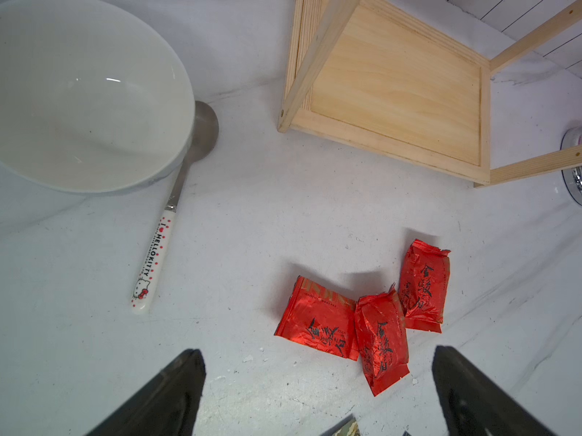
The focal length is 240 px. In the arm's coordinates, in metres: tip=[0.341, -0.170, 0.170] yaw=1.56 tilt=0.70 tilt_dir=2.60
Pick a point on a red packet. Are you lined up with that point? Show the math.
Red packet: at (317, 323)
Where the gripper would land if it went straight down: (247, 292)
Gap right in the image ≈ 0.062 m
Gap up in the image ≈ -0.026 m
Image right, in the arm's axes = (cos(yaw), sin(yaw)) = (cos(1.56), sin(1.56)) = (0.011, 1.000)
Image up, in the arm's axes = (-sin(yaw), cos(yaw)) = (-1.000, 0.011)
Move = gap right × image right + gap up × image up = 0.062 × (0.011, 1.000) + (-0.026) × (-1.000, 0.011) = (0.027, 0.062) m
Goal = tip + move = (0.341, -0.170) + (0.027, 0.062) = (0.368, -0.108) m
Distance to move = √(0.027² + 0.062²) = 0.068 m
Lined up (within 0.02 m)? 0.068 ≥ 0.02, so no
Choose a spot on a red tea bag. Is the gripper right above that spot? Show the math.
Red tea bag: at (380, 329)
Where the gripper would land if it went straight down: (247, 292)
Gap right in the image ≈ 0.126 m
Gap up in the image ≈ -0.036 m
Image right, in the arm's axes = (cos(yaw), sin(yaw)) = (cos(1.56), sin(1.56)) = (0.011, 1.000)
Image up, in the arm's axes = (-sin(yaw), cos(yaw)) = (-1.000, 0.011)
Move = gap right × image right + gap up × image up = 0.126 × (0.011, 1.000) + (-0.036) × (-1.000, 0.011) = (0.037, 0.126) m
Goal = tip + move = (0.341, -0.170) + (0.037, 0.126) = (0.378, -0.044) m
Distance to move = √(0.037² + 0.126²) = 0.131 m
Lined up (within 0.02 m)? 0.131 ≥ 0.02, so no
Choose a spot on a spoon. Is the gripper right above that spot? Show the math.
Spoon: at (206, 130)
Where the gripper would land if it went straight down: (247, 292)
Gap right in the image ≈ -0.043 m
Gap up in the image ≈ 0.139 m
Image right, in the arm's axes = (cos(yaw), sin(yaw)) = (cos(1.56), sin(1.56)) = (0.011, 1.000)
Image up, in the arm's axes = (-sin(yaw), cos(yaw)) = (-1.000, 0.011)
Move = gap right × image right + gap up × image up = -0.043 × (0.011, 1.000) + 0.139 × (-1.000, 0.011) = (-0.139, -0.041) m
Goal = tip + move = (0.341, -0.170) + (-0.139, -0.041) = (0.202, -0.211) m
Distance to move = √((-0.139)² + (-0.041)²) = 0.145 m
Lined up (within 0.02 m)? 0.145 ≥ 0.02, so no
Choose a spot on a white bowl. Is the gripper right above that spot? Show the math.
White bowl: at (72, 91)
Where the gripper would land if it went straight down: (247, 292)
Gap right in the image ≈ -0.139 m
Gap up in the image ≈ 0.152 m
Image right, in the arm's axes = (cos(yaw), sin(yaw)) = (cos(1.56), sin(1.56)) = (0.011, 1.000)
Image up, in the arm's axes = (-sin(yaw), cos(yaw)) = (-1.000, 0.011)
Move = gap right × image right + gap up × image up = -0.139 × (0.011, 1.000) + 0.152 × (-1.000, 0.011) = (-0.154, -0.137) m
Goal = tip + move = (0.341, -0.170) + (-0.154, -0.137) = (0.187, -0.307) m
Distance to move = √((-0.154)² + (-0.137)²) = 0.206 m
Lined up (within 0.02 m)? 0.206 ≥ 0.02, so no
